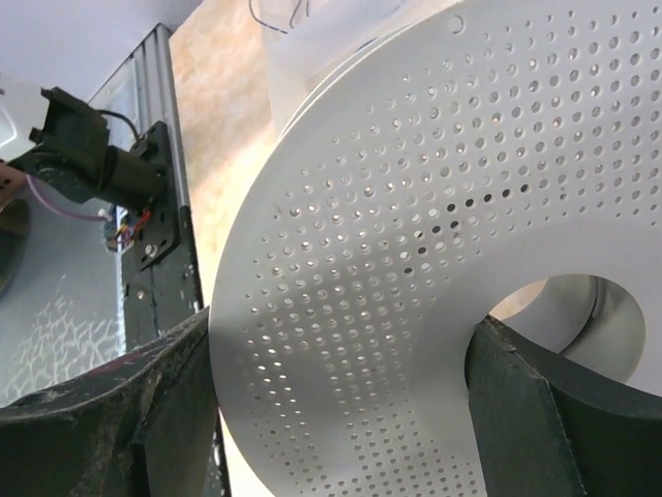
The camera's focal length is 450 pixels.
farther object (point [156, 144] | point [344, 379]): point [156, 144]
point [504, 256] distance from lens (meters): 0.109
point [268, 389] camera distance (meters): 0.122
point [136, 233] camera depth (meters): 0.544
depth of point [504, 288] (meters): 0.114
depth of point [309, 141] (meters): 0.099
3D distance between point [268, 389] and point [136, 233] (meters): 0.476
3D dist point [309, 141] to point [344, 379] (meters): 0.064
